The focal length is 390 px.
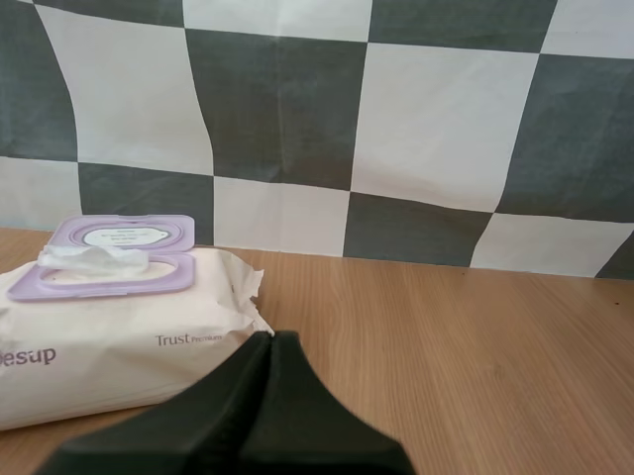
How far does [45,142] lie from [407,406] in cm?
45.8

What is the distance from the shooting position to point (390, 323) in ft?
1.20

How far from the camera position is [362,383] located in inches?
11.78

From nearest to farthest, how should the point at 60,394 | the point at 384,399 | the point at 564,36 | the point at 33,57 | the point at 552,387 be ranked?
the point at 60,394 → the point at 384,399 → the point at 552,387 → the point at 564,36 → the point at 33,57

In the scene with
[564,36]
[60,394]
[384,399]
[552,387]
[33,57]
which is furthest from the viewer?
[33,57]

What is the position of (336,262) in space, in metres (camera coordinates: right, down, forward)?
(0.020, 0.025, 0.456)

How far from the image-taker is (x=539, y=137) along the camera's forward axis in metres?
0.38

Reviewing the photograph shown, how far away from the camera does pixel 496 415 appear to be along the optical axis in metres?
0.28

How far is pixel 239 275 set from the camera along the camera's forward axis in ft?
0.99

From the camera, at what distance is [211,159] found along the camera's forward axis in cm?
42.6

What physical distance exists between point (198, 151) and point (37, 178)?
0.19 m

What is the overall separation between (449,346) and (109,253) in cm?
28.8

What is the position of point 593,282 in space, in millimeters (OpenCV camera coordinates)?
(330, 50, 458)

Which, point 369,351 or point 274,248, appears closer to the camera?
point 369,351

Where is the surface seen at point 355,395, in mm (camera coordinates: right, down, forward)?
(27, 116, 288)

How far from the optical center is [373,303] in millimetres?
392

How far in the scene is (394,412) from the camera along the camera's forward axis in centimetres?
27.8

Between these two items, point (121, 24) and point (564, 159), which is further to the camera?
point (564, 159)

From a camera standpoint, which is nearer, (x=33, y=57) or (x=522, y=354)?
(x=522, y=354)

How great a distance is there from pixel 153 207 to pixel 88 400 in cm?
26.3

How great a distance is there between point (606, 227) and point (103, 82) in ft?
1.84

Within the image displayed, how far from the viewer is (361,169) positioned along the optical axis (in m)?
0.40

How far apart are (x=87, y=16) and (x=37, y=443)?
0.35 m
